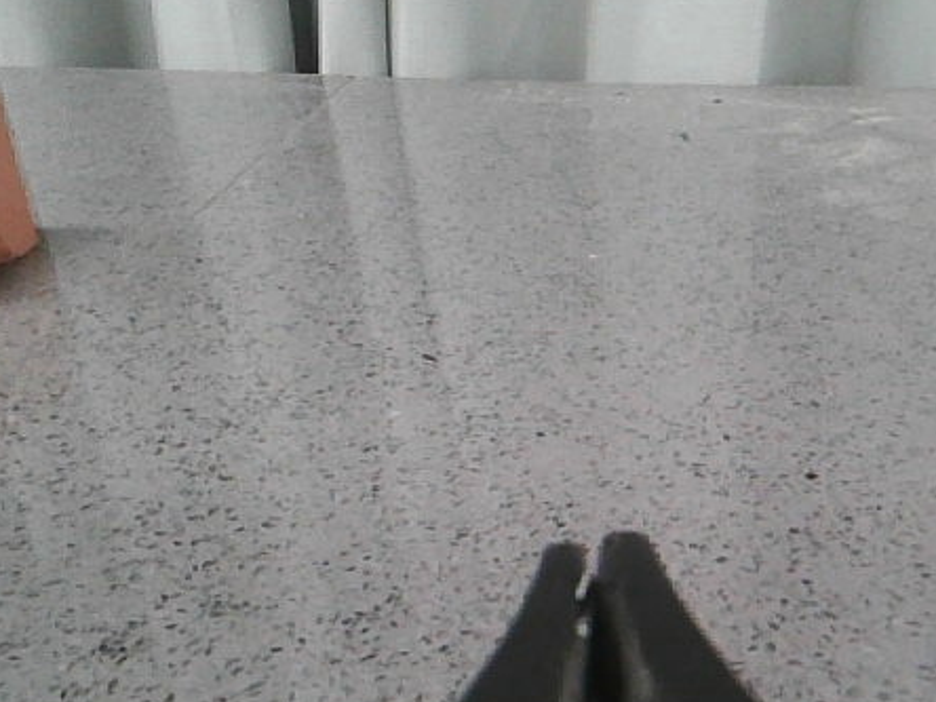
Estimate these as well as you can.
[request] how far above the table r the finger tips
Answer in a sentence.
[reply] The tool tip's height over the table is 7.7 centimetres.
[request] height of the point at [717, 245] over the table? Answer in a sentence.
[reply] The point at [717, 245] is 0.0 centimetres above the table.
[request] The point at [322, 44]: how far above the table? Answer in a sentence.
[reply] Measured up from the table, the point at [322, 44] is at 1.9 centimetres.
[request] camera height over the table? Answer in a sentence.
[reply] The camera is 15.9 centimetres above the table.
